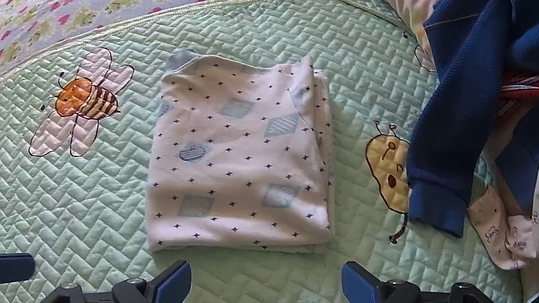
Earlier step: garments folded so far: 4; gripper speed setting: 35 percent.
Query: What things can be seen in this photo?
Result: A folded white patterned garment, a navy garment and some other clothes lie on a pale green quilted cover, with dark gripper parts at the bottom edge.
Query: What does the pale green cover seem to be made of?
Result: Quilted fabric
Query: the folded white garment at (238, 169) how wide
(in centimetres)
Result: 17.5
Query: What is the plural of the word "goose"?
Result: The plural of "goose" is "geese".
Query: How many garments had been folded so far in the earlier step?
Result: 4 garments
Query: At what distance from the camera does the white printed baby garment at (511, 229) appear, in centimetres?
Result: 26.7
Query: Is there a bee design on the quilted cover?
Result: Yes, there is a bee design on the cover.
